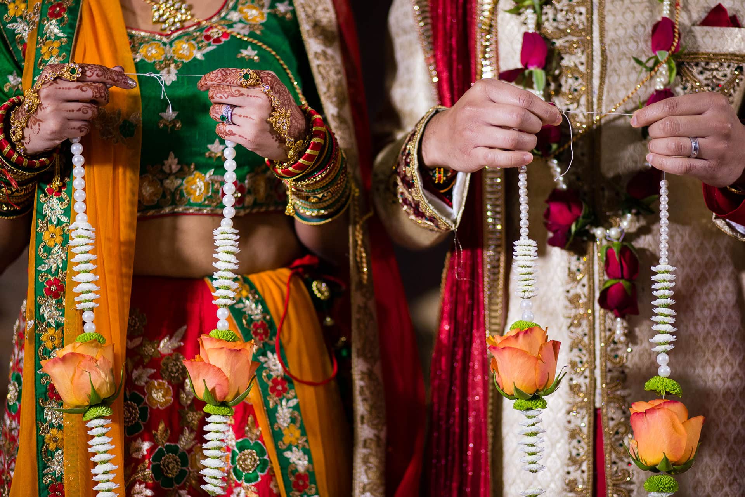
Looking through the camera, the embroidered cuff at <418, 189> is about 3.9ft away.
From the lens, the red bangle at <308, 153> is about 3.7ft away.
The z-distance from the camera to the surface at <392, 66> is 4.4ft.
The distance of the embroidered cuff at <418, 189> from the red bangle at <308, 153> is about 0.4ft.
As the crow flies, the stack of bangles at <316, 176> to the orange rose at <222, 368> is 0.8ft.
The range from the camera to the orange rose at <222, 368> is 3.4ft.
